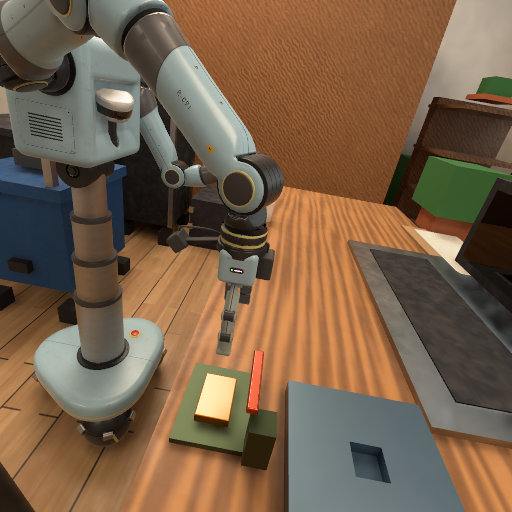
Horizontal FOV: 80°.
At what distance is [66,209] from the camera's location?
1.488 m

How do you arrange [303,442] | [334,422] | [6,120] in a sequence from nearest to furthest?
[303,442], [334,422], [6,120]

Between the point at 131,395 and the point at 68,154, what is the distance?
86.3cm

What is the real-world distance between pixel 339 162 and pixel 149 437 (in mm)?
2809

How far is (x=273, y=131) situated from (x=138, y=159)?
4.383 ft

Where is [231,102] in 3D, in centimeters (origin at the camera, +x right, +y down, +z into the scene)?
(-23.6, -148.0, 293.8)

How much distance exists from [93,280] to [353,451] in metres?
0.925

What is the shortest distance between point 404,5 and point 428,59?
0.470 meters

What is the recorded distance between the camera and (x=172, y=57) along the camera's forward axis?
1.112ft

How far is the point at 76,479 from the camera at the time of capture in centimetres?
108.5

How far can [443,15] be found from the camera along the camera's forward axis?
2.504 metres

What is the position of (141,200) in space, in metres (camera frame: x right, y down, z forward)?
(-0.976, -0.473, 2.597)

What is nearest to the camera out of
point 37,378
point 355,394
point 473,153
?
point 355,394

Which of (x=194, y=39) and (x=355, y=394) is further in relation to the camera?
(x=194, y=39)

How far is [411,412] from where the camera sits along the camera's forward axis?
579 mm

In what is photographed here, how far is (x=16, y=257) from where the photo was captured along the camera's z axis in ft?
5.243

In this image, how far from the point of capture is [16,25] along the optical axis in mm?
458

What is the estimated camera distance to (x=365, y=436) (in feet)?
1.707

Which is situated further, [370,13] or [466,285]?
[370,13]

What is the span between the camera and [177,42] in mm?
343

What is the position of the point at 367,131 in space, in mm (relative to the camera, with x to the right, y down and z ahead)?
(1075, -1201, 2939)

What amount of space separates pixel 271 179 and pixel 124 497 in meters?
1.261

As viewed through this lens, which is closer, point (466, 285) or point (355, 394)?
point (355, 394)
